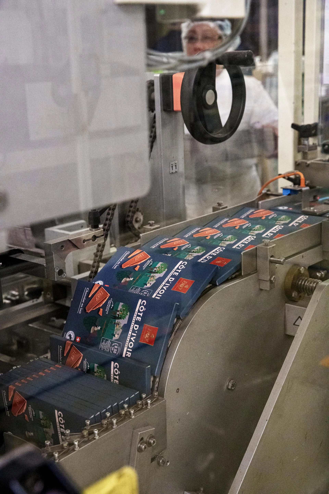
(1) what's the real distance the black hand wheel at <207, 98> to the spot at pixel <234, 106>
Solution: Approx. 0.1 m.
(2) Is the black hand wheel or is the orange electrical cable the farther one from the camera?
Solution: The orange electrical cable.
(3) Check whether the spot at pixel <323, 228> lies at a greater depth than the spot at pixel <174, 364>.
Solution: Yes.
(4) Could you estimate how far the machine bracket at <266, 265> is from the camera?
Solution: Approx. 1.2 m.
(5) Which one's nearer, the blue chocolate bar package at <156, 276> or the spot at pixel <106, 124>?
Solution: The spot at pixel <106, 124>.
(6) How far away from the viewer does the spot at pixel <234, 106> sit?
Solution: Approx. 1.3 m.
